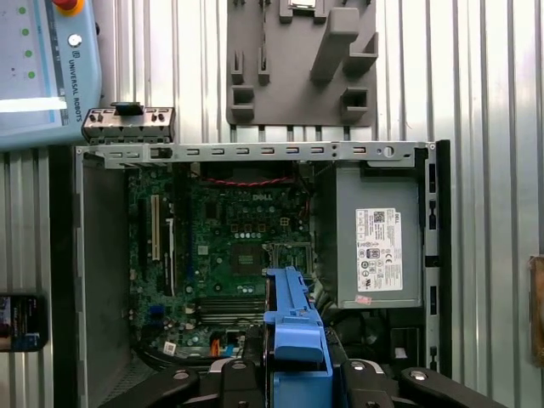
**Question:** Report the depth value at the surface at x=498, y=247. (Unit: centimeters) A rough figure will do.
**Answer:** Looks like 47 centimeters.

**Question:** Need depth of the surface at x=524, y=195 from the camera. (Unit: centimeters) A rough figure will do.
**Answer:** About 47 centimeters from the camera.

**Question:** i need the depth for the surface at x=227, y=280
(Unit: centimeters) A rough figure will do.
**Answer:** 45 centimeters from the camera.

**Question:** In terms of depth, which comes first from the camera: the surface at x=152, y=340 or the surface at x=325, y=177?
**Answer:** The surface at x=325, y=177 is closer.

**Question:** what is distance of the surface at x=312, y=218 to the camera
(Unit: centimeters) A rough figure will do.
**Answer:** 46 centimeters.

**Question:** Tell me the distance between the surface at x=312, y=218 and the surface at x=524, y=195. (Unit: centimeters) A rough figure will do.
**Answer:** Somewhere around 31 centimeters.

**Question:** Depth reading at the surface at x=462, y=207, in centimeters? A rough figure will do.
**Answer:** The surface at x=462, y=207 sits about 47 centimeters away.

